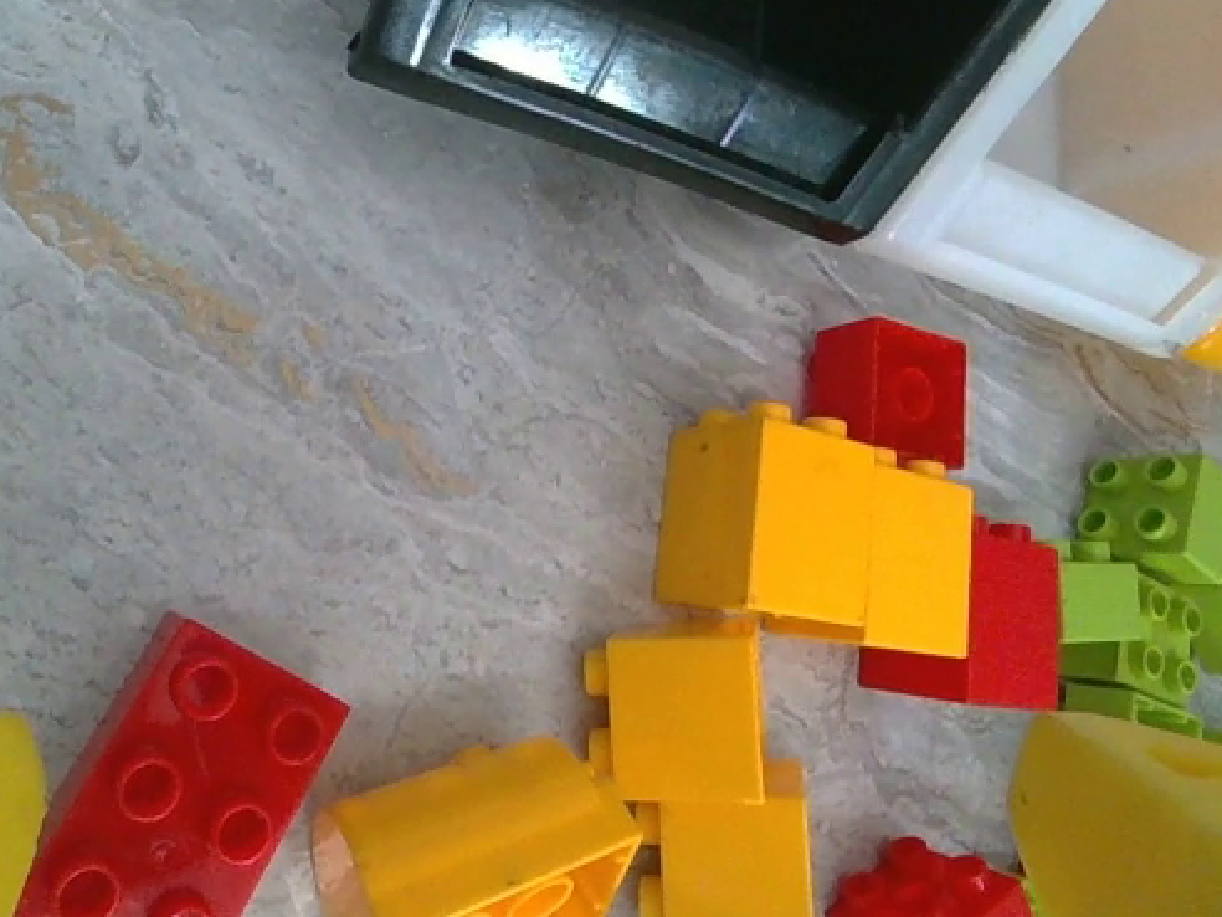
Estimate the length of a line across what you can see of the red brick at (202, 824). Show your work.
Physical size ≈ 3.4 cm
Edges: (81, 759), (272, 861)
Apparent size = √((272 - 81)² + (861 - 759)²) = 217 px
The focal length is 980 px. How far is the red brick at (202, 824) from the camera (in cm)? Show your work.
Depth = focal length × physical size / apparent size = 980 × 3.4 / 217 = 15.4 cm
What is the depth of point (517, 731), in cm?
19.7
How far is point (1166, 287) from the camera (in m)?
0.254
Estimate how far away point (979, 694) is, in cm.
21.6
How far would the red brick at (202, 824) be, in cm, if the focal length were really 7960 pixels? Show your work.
Depth = focal length × physical size / apparent size = 7960 × 3.4 / 217 = 124.7 cm
